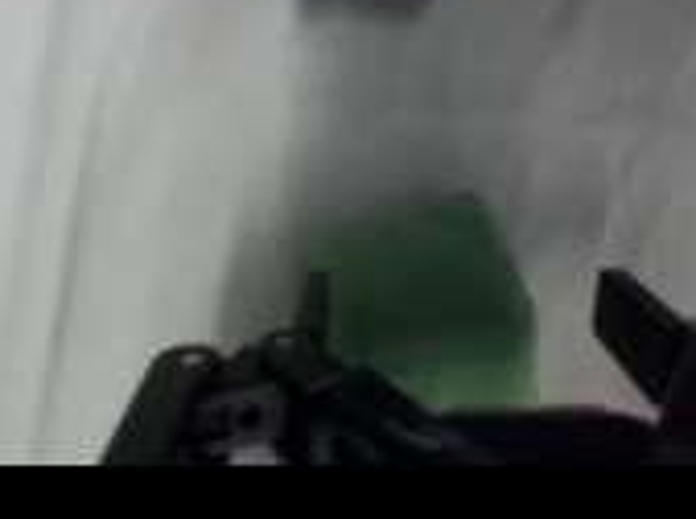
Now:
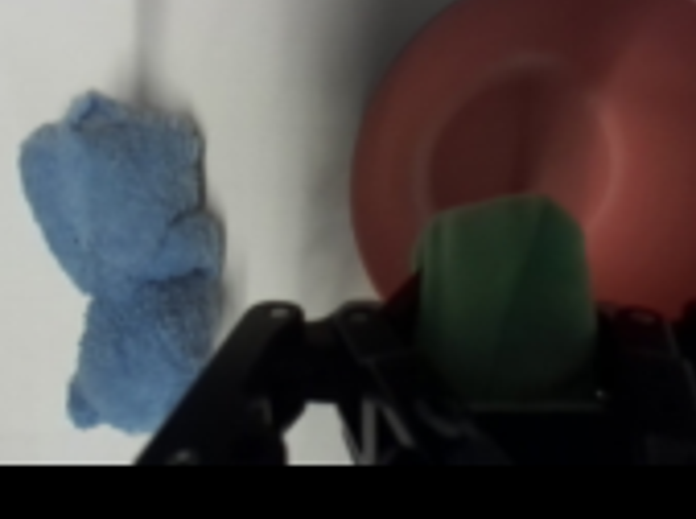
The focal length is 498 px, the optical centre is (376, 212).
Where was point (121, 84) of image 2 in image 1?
out of view
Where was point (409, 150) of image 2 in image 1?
out of view
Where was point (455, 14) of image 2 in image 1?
out of view
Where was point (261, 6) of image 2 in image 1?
out of view
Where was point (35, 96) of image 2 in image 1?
out of view
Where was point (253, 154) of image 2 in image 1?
out of view
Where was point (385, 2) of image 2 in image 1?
out of view
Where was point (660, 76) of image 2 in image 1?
out of view
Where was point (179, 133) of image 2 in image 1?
out of view
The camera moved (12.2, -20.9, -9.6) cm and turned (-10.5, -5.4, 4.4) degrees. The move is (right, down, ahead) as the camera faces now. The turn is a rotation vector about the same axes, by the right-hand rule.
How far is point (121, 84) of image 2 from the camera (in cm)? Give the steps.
In image 1: out of view, so can't triangulate
Estimated depth ~ 25.1 cm
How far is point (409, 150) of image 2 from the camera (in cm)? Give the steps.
In image 1: out of view, so can't triangulate
Estimated depth ~ 24.9 cm
